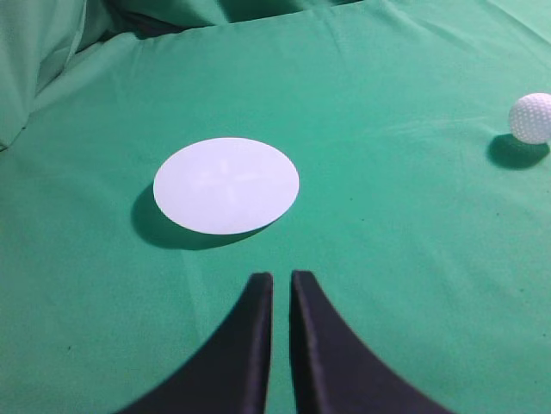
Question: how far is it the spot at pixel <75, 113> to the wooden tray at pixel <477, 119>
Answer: This photo doesn't show any wooden tray.

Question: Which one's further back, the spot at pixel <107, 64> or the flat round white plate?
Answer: the spot at pixel <107, 64>

